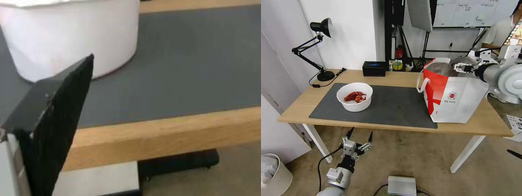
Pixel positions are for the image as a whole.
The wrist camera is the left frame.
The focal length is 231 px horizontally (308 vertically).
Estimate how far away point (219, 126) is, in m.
0.250
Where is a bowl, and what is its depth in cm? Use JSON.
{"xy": [68, 20], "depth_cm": 27.4}
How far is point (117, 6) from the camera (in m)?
0.304
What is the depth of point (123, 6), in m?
0.313
